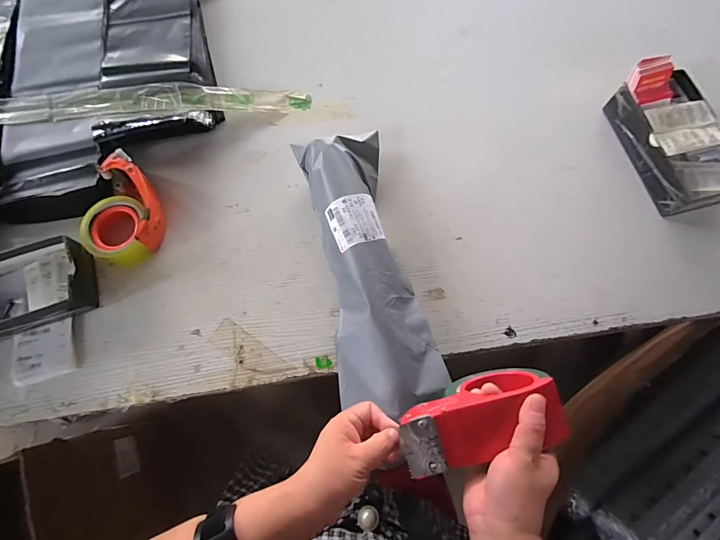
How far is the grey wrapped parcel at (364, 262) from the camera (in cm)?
51.2
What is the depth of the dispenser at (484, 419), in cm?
37.7
